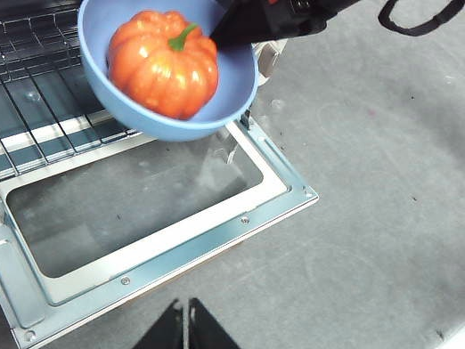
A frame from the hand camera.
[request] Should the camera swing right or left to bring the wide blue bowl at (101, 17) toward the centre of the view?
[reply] Left.
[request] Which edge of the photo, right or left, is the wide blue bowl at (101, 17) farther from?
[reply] Right.
